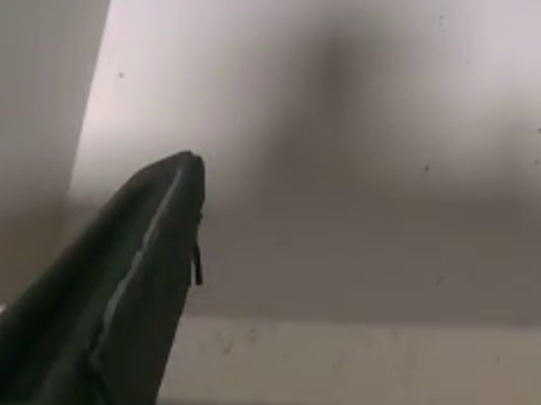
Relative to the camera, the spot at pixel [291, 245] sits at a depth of 31.5 centimetres.
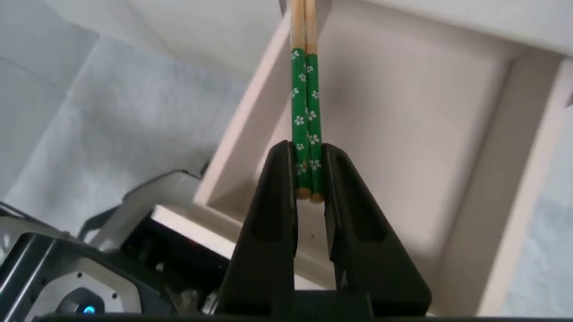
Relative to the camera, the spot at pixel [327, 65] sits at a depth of 53.1 centimetres.
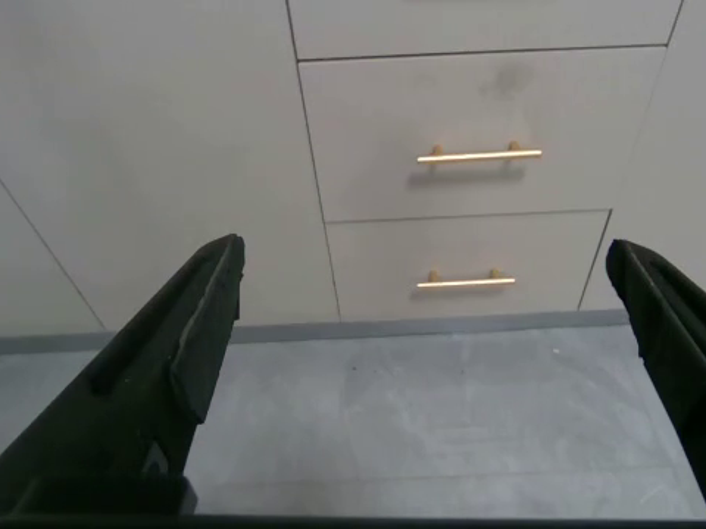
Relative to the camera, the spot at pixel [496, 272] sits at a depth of 76.5 centimetres.
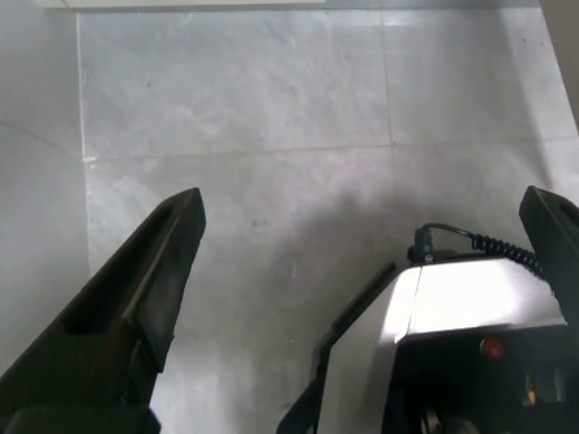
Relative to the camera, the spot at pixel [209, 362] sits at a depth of 80.1 centimetres.
